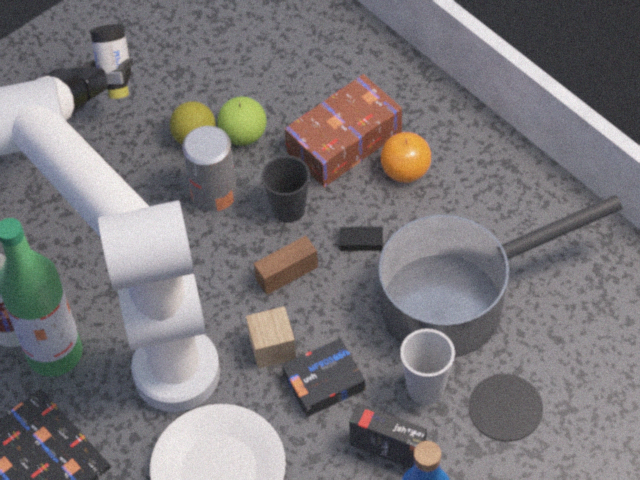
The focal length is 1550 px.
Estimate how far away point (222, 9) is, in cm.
241.8
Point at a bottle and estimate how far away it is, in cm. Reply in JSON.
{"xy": [111, 54], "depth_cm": 219.8}
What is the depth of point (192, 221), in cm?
220.2
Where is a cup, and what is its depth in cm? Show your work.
Position in the image: (286, 187)
Edge pixels: (286, 156), (286, 222)
Size in pixels = 222 − 156 = 66 px
Actual size ≈ 9.5 cm
Depth = focal length × actual size ÷ size in pixels = 1550 × 9.5 ÷ 66 = 223.1 cm
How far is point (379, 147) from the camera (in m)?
2.259
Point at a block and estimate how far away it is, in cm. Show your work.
Position in the image: (286, 265)
Edge pixels: (257, 280), (315, 249)
Size in pixels = √((315 − 257)² + (280 − 249)²) = 66 px
Actual size ≈ 9.0 cm
Depth = focal length × actual size ÷ size in pixels = 1550 × 9.0 ÷ 66 = 211.4 cm
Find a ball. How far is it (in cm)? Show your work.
Position in the image: (189, 119)
Edge pixels: (170, 130), (209, 109)
Size in pixels = √((209 − 170)² + (130 − 109)²) = 44 px
Actual size ≈ 6.3 cm
Depth = focal length × actual size ÷ size in pixels = 1550 × 6.3 ÷ 44 = 221.9 cm
